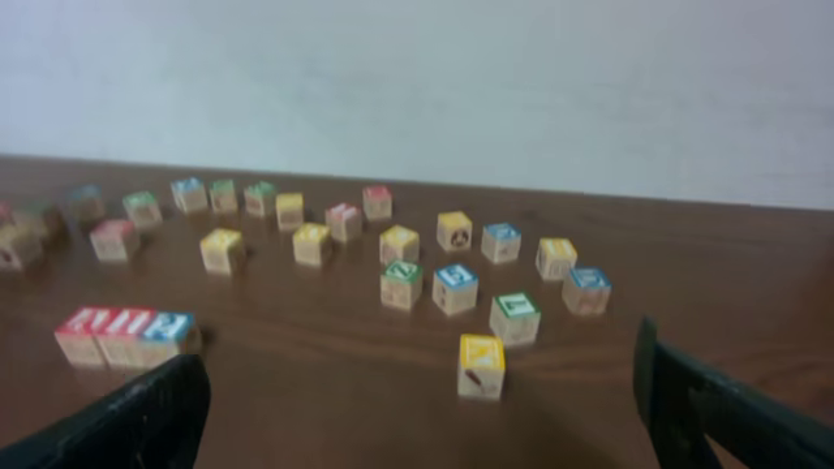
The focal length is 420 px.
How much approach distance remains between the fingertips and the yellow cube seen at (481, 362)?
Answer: About 6.1 inches.
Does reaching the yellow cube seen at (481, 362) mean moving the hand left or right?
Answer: It's right for the yellow cube seen at (481, 362).
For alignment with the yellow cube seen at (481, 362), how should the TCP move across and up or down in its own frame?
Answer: Move the gripper 1.8 inches right and 5.1 inches down.
